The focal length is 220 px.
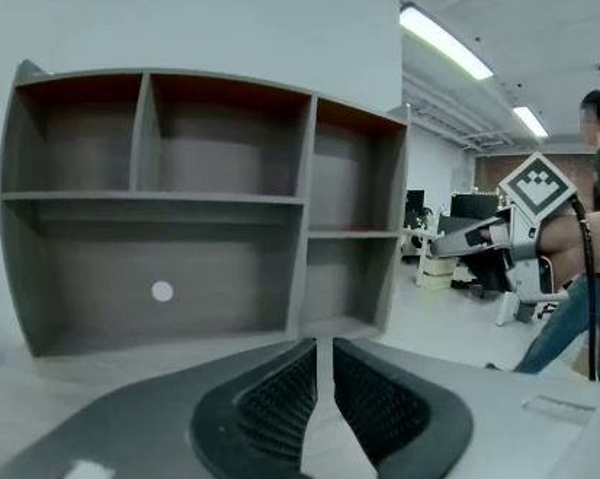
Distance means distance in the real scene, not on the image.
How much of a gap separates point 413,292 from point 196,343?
286.4 centimetres

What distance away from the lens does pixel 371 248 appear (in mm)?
602

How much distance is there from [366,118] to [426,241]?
106.84 inches

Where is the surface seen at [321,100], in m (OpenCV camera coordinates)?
(0.040, -0.281, 0.394)

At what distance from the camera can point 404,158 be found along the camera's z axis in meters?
0.481

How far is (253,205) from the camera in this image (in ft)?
1.572

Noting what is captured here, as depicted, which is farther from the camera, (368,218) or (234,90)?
(368,218)

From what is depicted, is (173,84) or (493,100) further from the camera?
(493,100)

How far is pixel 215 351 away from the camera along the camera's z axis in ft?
1.465

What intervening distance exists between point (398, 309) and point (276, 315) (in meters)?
2.117

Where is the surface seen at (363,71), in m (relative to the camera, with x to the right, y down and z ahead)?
(0.176, -0.487, 0.518)

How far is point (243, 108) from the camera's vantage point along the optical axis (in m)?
0.446

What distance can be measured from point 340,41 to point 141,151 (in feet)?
1.907

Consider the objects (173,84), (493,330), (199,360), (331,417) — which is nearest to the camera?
(331,417)

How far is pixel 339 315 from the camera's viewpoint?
62.8 centimetres

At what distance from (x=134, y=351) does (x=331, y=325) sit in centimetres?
48.6

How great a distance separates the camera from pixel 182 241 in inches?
18.18

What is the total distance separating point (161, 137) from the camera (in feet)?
1.340

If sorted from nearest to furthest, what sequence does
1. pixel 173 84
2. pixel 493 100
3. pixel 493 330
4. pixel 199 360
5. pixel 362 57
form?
pixel 173 84, pixel 199 360, pixel 362 57, pixel 493 330, pixel 493 100

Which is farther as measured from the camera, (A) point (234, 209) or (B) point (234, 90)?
(A) point (234, 209)

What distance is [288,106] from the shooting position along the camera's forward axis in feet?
1.407

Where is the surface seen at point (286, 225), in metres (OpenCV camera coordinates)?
(-0.032, -0.033, 0.521)

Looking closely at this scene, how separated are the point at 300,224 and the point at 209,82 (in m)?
0.317
